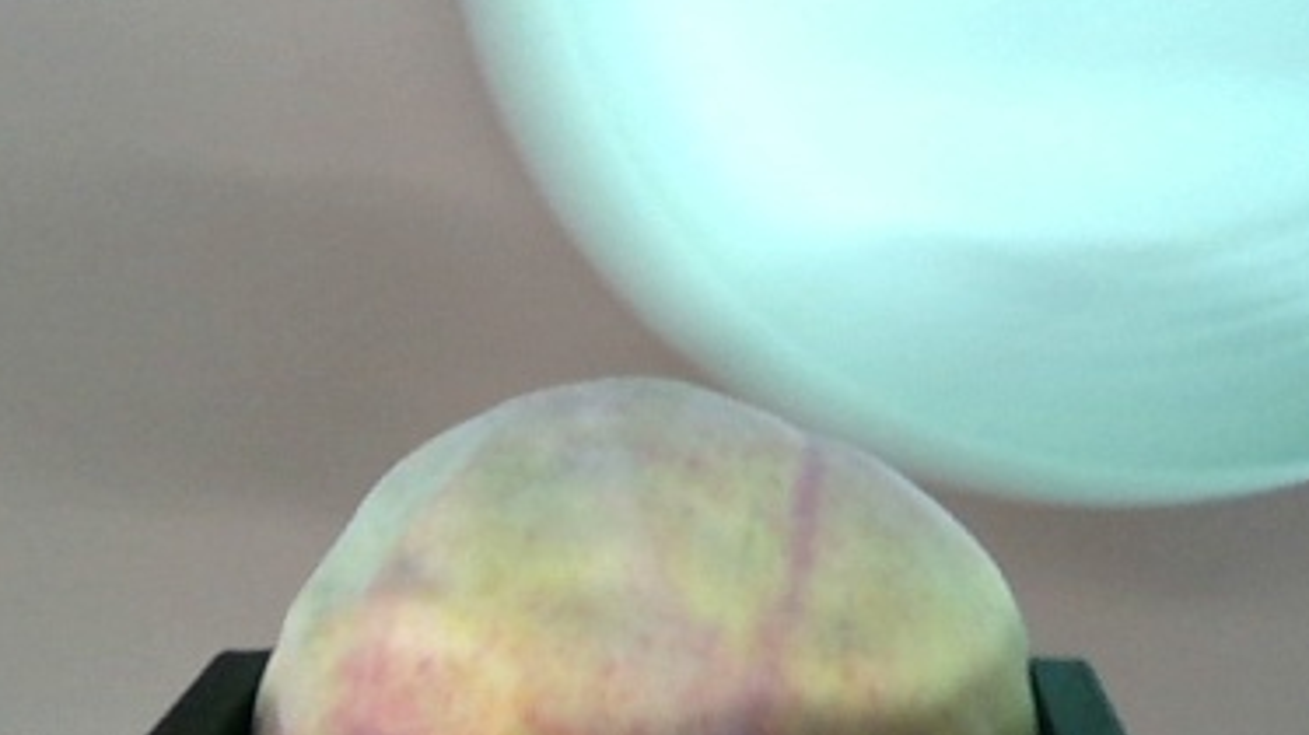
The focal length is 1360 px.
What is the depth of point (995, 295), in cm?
26.2
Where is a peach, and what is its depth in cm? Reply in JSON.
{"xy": [649, 705], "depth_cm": 11.9}
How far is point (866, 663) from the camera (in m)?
0.13
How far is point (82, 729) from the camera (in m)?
0.32
